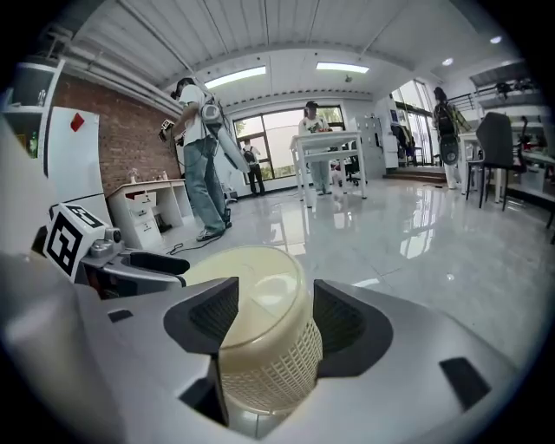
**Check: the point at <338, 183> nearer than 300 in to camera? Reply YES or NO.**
YES.

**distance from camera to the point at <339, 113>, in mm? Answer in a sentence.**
The depth of the point at <339, 113> is 3398 mm.

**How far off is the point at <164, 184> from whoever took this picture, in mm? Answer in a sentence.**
The estimated depth of the point at <164, 184> from the camera is 1544 mm.

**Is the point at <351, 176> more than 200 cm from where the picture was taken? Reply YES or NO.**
YES.

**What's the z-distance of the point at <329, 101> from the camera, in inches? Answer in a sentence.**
The point at <329, 101> lies at roughly 124.9 in from the camera.

